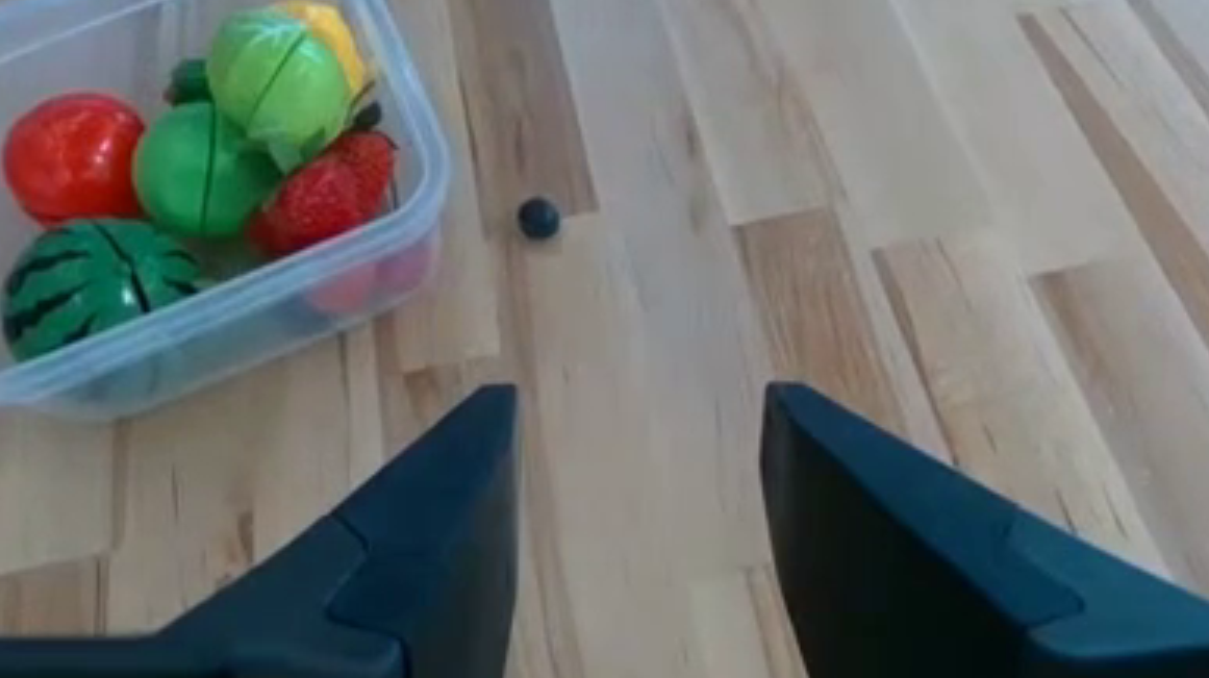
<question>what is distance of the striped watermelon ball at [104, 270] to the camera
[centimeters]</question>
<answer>Roughly 31.8 centimeters.</answer>
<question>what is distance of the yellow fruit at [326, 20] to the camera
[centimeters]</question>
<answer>Roughly 37.1 centimeters.</answer>
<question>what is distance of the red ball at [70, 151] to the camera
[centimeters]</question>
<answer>Roughly 36.5 centimeters.</answer>
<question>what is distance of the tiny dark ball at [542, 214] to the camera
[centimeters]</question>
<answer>Roughly 38.0 centimeters.</answer>
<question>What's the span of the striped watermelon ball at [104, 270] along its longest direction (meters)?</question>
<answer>Roughly 0.057 meters.</answer>
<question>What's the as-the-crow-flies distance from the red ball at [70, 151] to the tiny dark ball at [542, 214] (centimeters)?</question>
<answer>Roughly 17.2 centimeters.</answer>
